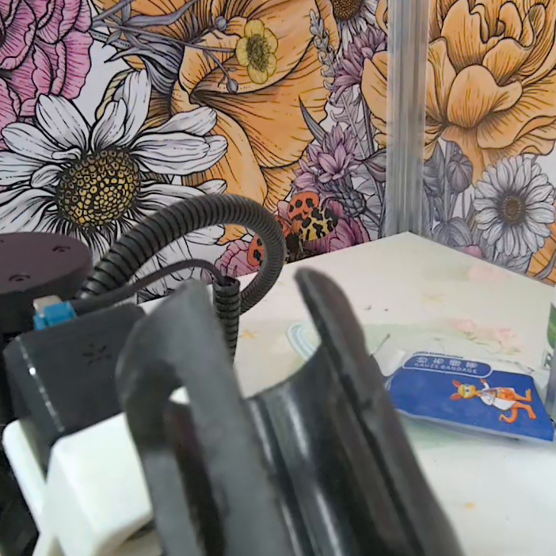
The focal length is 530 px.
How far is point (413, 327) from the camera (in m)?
0.547
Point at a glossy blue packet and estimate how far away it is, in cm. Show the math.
Pixel: (447, 389)
Endpoints: (468, 428), (481, 363)
Size in pixels = sqrt((481 - 468)^2 + (428 - 363)^2) = 66 px
Real size ≈ 5.1 cm
Depth = focal length * real size / size in pixels = 530 * 5.1 / 66 = 41.0 cm
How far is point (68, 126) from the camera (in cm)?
58.9
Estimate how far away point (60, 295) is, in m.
0.182
